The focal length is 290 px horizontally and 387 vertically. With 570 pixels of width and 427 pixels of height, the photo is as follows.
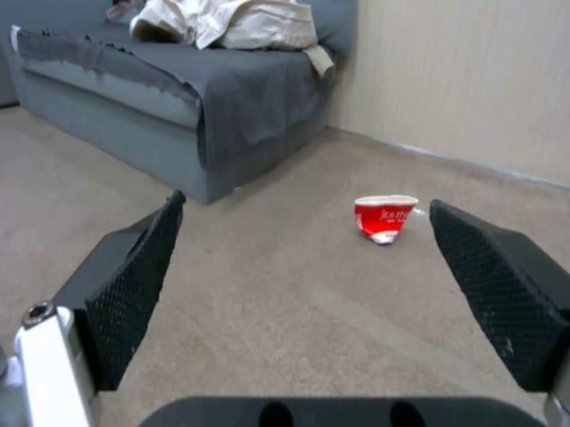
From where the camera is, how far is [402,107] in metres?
1.172

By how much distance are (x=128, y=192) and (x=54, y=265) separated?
11.20 inches

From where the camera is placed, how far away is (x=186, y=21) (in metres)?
0.954

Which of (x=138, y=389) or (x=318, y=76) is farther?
(x=318, y=76)

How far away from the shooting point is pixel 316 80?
1.062 meters

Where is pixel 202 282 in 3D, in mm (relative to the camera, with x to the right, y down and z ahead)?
(-176, 104, 611)

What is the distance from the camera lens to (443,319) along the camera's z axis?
54.6cm

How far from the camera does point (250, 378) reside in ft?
1.489

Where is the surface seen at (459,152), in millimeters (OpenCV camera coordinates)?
(664, -186, 1108)

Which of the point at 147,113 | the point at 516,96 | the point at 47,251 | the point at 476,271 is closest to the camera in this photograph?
the point at 476,271

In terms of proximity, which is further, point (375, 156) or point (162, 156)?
point (375, 156)

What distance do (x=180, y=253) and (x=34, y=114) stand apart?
1.339 meters

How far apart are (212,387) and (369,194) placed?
65.7 cm

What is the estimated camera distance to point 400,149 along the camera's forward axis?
1208 millimetres

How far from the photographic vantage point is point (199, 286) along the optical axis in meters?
0.602

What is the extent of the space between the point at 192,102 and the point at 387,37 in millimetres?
824

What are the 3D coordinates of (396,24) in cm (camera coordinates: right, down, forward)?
(42.1, -54.9, 109.6)

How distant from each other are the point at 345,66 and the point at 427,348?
0.997 m

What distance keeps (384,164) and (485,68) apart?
1.341ft

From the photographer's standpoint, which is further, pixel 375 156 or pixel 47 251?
pixel 375 156

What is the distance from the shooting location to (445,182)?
39.01 inches

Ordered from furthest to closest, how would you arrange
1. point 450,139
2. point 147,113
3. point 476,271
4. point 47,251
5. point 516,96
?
point 450,139
point 516,96
point 147,113
point 47,251
point 476,271

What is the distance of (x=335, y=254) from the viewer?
0.689 metres
